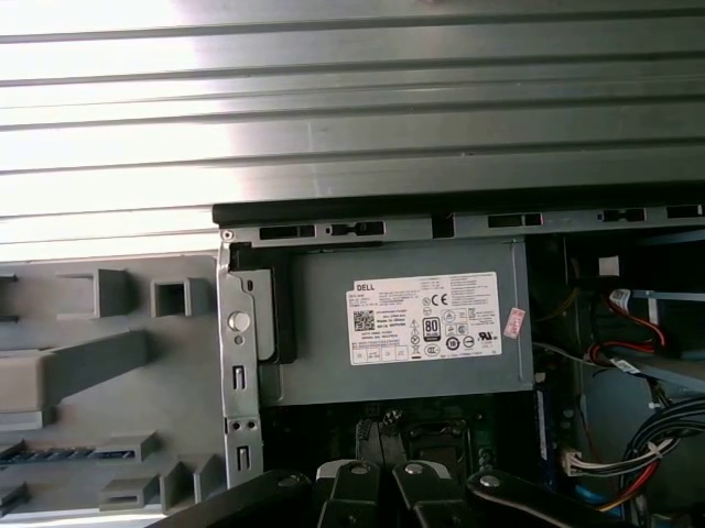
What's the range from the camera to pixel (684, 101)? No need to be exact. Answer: roughly 39cm
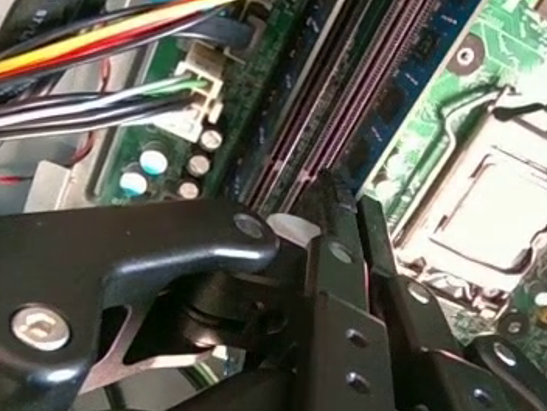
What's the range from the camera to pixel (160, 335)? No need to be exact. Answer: roughly 11cm
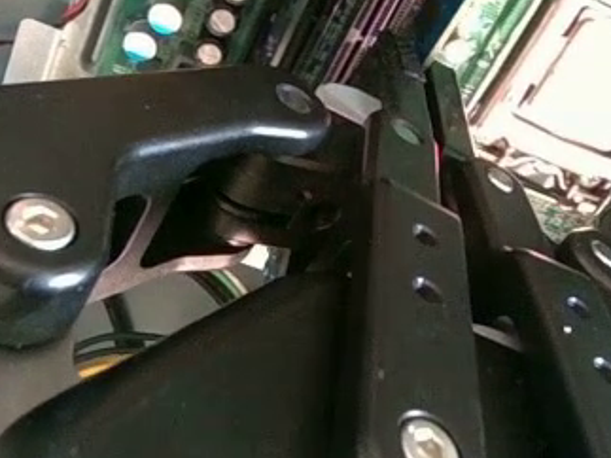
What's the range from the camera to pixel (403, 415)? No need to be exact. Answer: roughly 7cm
